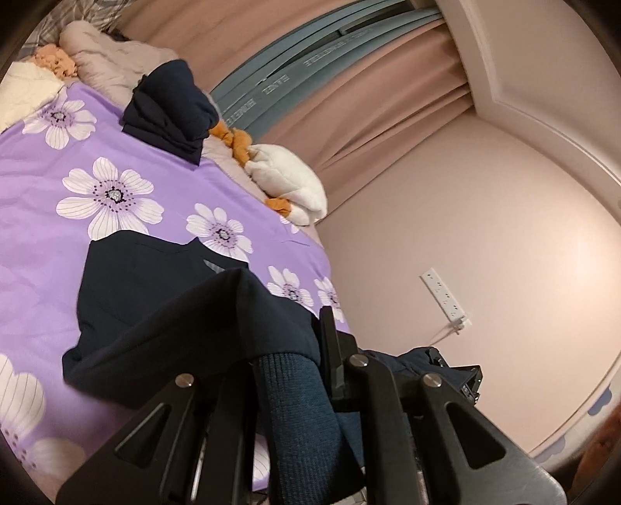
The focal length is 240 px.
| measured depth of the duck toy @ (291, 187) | 998 millimetres |
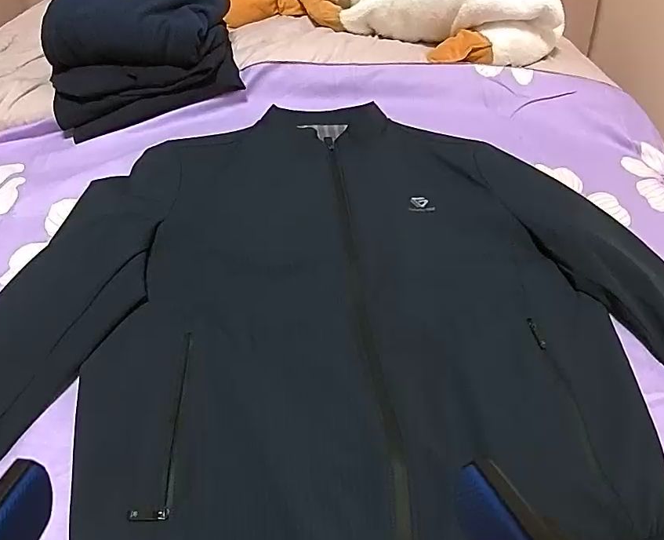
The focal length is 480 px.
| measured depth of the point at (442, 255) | 499 millimetres |
